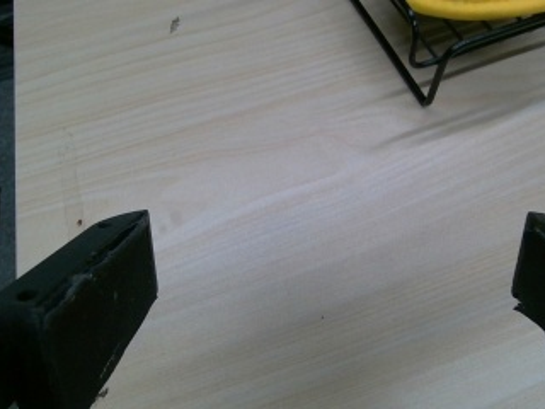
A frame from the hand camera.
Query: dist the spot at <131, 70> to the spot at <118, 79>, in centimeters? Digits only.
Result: 1.0
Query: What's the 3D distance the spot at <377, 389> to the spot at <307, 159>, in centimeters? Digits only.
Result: 12.0
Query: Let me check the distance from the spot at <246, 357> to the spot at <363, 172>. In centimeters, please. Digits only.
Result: 11.0
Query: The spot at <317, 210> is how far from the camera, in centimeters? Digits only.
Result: 19.3
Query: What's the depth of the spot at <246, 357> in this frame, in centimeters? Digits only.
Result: 16.7
